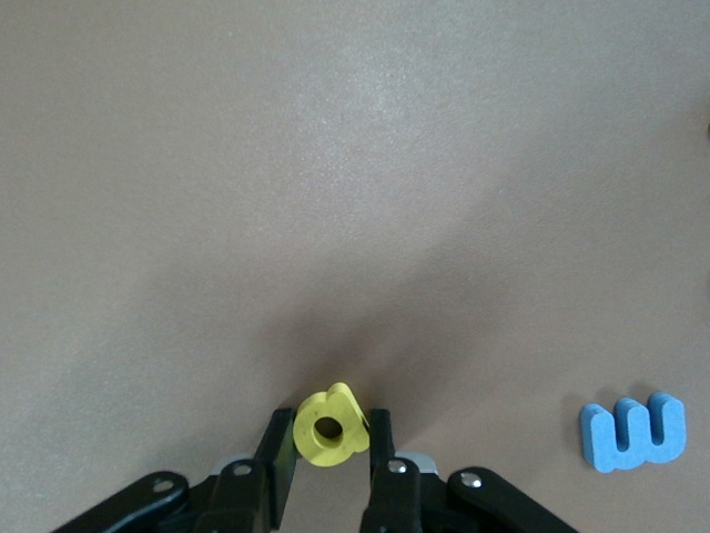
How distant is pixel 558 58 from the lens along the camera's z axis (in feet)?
0.491

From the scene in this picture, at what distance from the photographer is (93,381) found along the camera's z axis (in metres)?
0.150

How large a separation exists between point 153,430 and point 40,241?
76mm

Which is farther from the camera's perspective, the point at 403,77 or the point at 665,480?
the point at 665,480

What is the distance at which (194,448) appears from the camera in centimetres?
15.4

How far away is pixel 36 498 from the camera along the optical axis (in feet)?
0.500

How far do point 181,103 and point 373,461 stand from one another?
0.424 feet

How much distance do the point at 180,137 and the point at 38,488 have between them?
13.4 centimetres

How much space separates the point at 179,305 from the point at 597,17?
0.582ft

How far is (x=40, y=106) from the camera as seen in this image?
140 millimetres

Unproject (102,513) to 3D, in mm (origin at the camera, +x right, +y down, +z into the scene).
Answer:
(-59, 56, 98)

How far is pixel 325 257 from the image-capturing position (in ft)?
0.495

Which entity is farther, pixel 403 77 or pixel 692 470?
pixel 692 470

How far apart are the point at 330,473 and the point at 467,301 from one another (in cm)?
8.1

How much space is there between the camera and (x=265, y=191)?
14.7cm

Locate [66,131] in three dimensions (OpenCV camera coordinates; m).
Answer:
(-0.097, -0.046, 0.141)

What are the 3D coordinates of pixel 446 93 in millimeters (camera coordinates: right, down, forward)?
(30, -61, 148)

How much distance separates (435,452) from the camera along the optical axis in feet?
0.526

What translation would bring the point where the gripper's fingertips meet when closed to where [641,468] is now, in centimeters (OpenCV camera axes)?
(12.1, 1.5, 0.2)

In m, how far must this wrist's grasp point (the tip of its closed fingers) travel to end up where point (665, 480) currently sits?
0.133

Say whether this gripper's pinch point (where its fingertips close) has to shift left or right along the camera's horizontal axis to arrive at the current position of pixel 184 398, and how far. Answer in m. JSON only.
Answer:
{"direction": "left", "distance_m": 0.052}

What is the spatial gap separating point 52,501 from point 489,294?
17.4 cm

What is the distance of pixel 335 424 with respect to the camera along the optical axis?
0.156 meters

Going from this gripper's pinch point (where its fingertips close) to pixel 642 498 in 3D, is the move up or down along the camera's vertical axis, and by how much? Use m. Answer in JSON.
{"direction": "down", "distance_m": 0.027}
